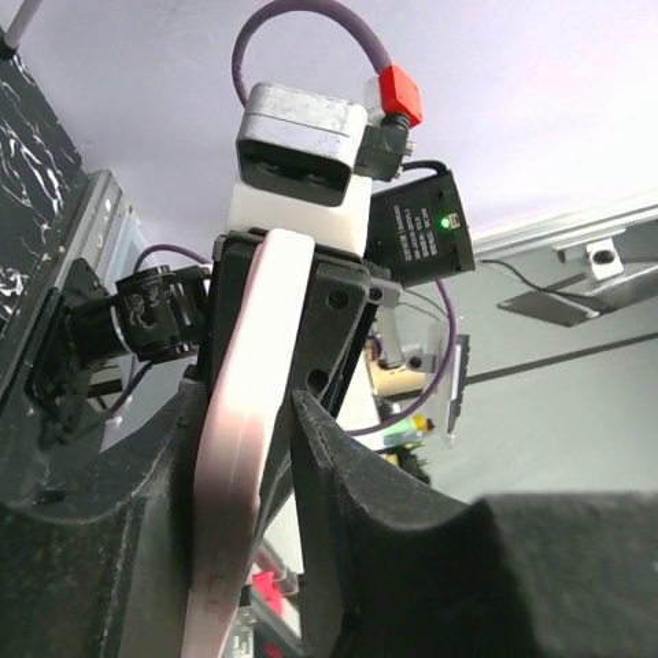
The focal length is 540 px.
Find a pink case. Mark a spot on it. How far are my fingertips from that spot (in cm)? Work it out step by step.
Where the fingertips would meet: pixel (246, 399), depth ~ 14.9 cm
Pink case: pixel (252, 380), depth ~ 11.9 cm
Ahead = object depth - fingertip depth = 11.9 - 14.9 = -3.0 cm
Right of the fingertips ~ 0.2 cm
Down from the fingertips ~ -0.8 cm
Straight-line distance = sqrt(ahead**2 + right**2 + down**2) = sqrt((-3.0)**2 + 0.2**2 + (-0.8)**2) = 3.1 cm
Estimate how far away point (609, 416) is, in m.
2.578
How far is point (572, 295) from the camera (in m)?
0.664
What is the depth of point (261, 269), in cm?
13.7
